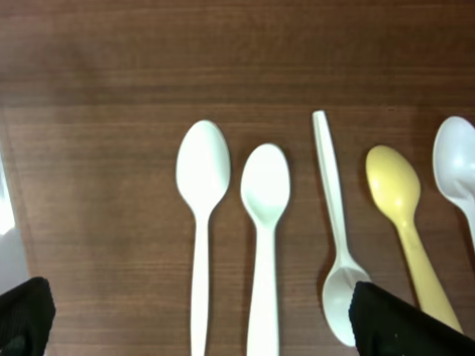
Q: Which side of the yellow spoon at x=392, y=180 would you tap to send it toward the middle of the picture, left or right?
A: Right
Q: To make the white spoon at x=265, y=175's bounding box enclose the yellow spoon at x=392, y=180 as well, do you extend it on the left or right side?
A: Right
